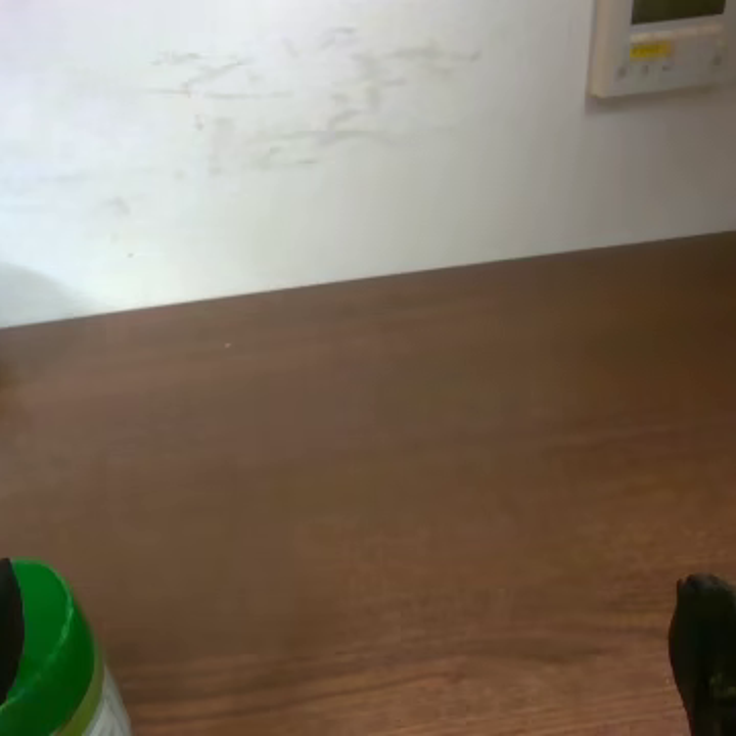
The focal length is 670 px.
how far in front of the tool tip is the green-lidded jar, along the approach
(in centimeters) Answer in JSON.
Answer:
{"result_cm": 5.7}
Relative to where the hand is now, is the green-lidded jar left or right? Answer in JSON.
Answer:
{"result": "left"}
